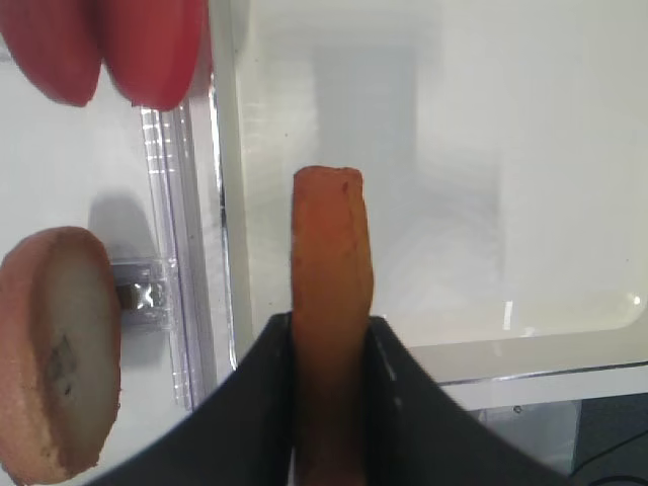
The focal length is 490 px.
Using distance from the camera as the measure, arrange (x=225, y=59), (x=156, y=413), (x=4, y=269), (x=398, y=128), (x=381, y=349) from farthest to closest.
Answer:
(x=156, y=413) → (x=398, y=128) → (x=225, y=59) → (x=4, y=269) → (x=381, y=349)

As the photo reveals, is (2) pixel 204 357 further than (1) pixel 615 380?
No

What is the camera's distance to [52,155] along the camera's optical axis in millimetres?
230

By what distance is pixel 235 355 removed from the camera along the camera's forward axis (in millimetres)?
262

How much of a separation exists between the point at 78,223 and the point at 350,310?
7.47 inches

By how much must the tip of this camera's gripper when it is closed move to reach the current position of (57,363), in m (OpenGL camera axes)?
(-0.092, -0.021, -0.048)

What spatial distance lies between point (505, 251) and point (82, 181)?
0.714ft

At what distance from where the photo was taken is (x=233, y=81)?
228mm

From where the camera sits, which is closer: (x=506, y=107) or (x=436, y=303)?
(x=506, y=107)

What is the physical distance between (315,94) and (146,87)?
0.084 m

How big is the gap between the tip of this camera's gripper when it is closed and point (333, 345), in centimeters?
2.6

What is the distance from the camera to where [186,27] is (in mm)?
159

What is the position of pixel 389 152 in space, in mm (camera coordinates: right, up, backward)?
(32, 34, -249)

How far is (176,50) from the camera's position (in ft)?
0.536

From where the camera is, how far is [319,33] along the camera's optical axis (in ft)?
0.757

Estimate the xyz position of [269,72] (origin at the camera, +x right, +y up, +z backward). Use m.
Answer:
(-0.026, 0.069, -0.232)

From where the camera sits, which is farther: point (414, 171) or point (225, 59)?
point (414, 171)

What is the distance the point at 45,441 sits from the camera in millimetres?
160

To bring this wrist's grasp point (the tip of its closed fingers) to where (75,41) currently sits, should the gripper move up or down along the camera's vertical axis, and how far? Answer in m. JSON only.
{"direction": "up", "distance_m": 0.088}

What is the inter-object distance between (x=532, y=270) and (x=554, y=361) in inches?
2.34

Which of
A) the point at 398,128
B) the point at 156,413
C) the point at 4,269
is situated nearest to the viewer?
the point at 4,269

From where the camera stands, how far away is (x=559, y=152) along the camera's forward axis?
25.9cm

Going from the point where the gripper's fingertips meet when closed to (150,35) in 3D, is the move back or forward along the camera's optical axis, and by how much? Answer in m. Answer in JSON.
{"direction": "forward", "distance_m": 0.044}

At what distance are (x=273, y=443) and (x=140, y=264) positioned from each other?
190 millimetres

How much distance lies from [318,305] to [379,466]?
0.030 m

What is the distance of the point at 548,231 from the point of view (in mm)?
270

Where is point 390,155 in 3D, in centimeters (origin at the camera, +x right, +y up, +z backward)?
(3.3, 3.3, -24.9)
